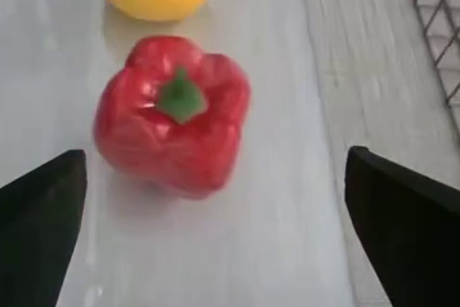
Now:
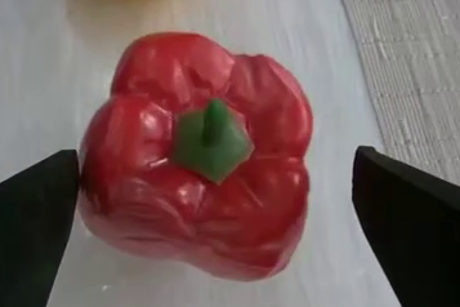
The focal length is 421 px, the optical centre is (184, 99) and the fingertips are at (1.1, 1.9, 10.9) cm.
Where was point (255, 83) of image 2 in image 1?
[215, 70]
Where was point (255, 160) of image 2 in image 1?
[207, 115]
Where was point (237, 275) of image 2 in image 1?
[192, 189]
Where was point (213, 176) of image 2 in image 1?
[178, 118]
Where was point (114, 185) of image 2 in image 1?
[116, 115]
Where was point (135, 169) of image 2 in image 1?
[131, 107]
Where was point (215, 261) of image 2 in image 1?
[177, 175]
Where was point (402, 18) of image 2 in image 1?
[357, 58]
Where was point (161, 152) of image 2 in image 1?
[148, 100]
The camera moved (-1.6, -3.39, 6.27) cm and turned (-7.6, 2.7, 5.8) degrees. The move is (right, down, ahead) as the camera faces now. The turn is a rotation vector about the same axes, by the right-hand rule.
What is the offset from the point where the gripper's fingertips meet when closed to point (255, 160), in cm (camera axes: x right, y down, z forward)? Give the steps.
Same point in image 1: (207, 115)
Lens distortion: small
Corrected for the turn = (207, 115) rotated by (7.6, -2.7, -5.8) degrees = (186, 58)
Shift in y = 58 - 160 = -102 px
Pixels from centre = 58 - 99 = -41 px
Depth = (focal length * move down - pixels from centre * move ahead) / shift = (421 * (-3.39) - (-41) * 6.27) / (-102) = (-1427.19 - (-257.07)) / (-102) = -1170.12 / (-102) = 11.5 cm
Right of the camera = (x - centre x) * depth / focal length = (255 - 184) * 11.5 / 421 = 1.9 cm
Down from the camera = (y - centre y) * depth / focal length = (160 - 99) * 11.5 / 421 = 1.7 cm
Offset = (right, down, depth) - fingertips = (1.9, 1.7, 11.5) - (1.1, 1.9, 10.9) = (0.8, -0.2, 0.6) cm
Between the fingers? maybe
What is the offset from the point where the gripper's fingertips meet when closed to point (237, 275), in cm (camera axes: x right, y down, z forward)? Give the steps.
Same point in image 1: (192, 189)
Lens distortion: small
Corrected for the turn = (192, 189) rotated by (7.6, -2.7, -5.8) degrees = (178, 132)
Shift in y = 132 - 275 = -143 px
Pixels from centre = 132 - 99 = 33 px
Depth = (focal length * move down - pixels from centre * move ahead) / shift = (421 * (-3.39) - 33 * 6.27) / (-143) = (-1427.19 - 206.91) / (-143) = -1634.1 / (-143) = 11.4 cm
Right of the camera = (x - centre x) * depth / focal length = (237 - 184) * 11.4 / 421 = 1.4 cm
Down from the camera = (y - centre y) * depth / focal length = (275 - 99) * 11.4 / 421 = 4.8 cm
Offset = (right, down, depth) - fingertips = (1.4, 4.8, 11.4) - (1.1, 1.9, 10.9) = (0.3, 2.9, 0.5) cm
Between the fingers? no
